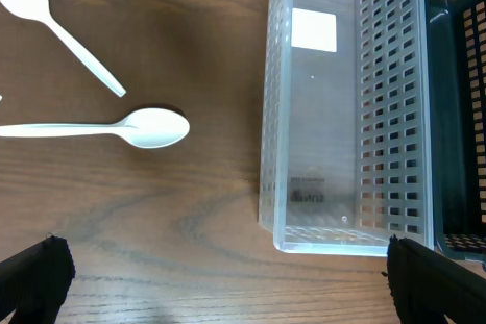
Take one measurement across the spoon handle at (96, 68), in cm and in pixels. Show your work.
Real size ≈ 9.9 cm
Endpoints: (49, 20), (123, 95)
Size in the image = √((123 - 49)² + (95 - 20)²) = 105 px
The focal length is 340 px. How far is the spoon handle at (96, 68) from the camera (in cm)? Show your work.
Depth = focal length · real size / size in the image = 340 · 9.9 / 105 = 32.1 cm
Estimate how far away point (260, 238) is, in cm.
32.4
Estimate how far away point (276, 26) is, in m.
0.315
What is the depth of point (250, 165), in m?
0.334
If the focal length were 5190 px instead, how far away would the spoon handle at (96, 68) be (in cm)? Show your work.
Depth = focal length · real size / size in the image = 5190 · 9.9 / 105 = 489.3 cm
